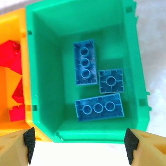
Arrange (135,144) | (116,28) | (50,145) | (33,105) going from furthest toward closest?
(50,145)
(116,28)
(33,105)
(135,144)

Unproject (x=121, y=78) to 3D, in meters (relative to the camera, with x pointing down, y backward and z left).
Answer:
(-0.006, -0.184, -0.052)

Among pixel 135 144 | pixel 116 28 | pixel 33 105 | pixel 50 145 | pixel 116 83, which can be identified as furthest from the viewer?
pixel 50 145

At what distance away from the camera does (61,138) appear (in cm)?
18.5

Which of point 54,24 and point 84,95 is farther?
point 84,95

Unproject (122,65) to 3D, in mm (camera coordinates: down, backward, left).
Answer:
(-26, -201, -57)

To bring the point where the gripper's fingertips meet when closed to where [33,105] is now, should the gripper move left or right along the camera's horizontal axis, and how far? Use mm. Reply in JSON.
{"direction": "left", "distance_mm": 55}

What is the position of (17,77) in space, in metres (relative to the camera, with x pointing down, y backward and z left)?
(-0.011, -0.254, 0.125)

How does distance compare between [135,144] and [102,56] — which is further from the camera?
[102,56]

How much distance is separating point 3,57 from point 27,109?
122mm

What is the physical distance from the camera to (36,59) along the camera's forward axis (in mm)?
158

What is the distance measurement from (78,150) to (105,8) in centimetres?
21.0

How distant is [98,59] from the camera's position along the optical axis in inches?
8.38

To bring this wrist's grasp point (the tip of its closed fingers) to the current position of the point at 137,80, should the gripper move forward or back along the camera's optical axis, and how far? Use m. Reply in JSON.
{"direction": "forward", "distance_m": 0.034}

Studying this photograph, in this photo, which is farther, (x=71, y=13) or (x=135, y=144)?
(x=71, y=13)

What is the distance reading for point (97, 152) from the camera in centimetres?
21.1

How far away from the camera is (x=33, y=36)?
15.9 cm

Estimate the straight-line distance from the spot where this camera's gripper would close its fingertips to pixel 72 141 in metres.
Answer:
0.10

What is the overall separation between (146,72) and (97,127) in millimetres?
104

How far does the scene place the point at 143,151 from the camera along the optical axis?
0.07 m

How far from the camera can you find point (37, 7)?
0.16 metres

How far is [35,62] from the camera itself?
15.7cm

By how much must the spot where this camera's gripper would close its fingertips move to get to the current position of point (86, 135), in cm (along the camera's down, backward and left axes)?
(3.2, -8.2, -0.7)

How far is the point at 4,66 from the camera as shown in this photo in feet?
0.79

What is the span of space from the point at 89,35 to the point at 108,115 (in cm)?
12.6

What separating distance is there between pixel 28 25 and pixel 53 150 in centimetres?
19.9

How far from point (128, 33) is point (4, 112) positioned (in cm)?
24.6
